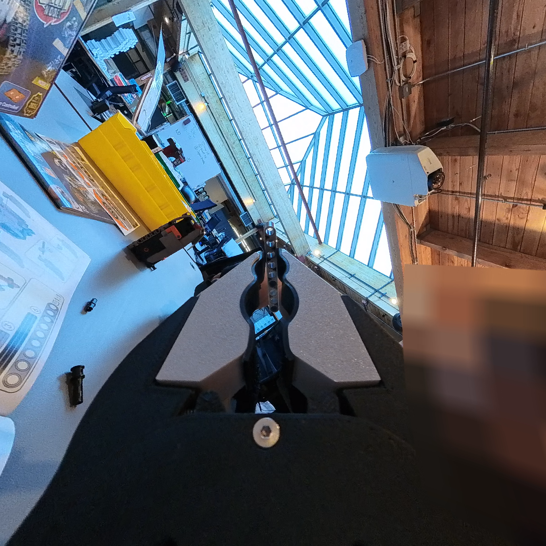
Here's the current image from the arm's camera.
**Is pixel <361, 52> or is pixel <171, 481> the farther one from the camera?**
pixel <361, 52>

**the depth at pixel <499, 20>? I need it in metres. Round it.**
1.7

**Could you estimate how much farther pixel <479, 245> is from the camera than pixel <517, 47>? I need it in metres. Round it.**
1.0

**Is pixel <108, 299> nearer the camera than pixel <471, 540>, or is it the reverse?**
pixel <471, 540>

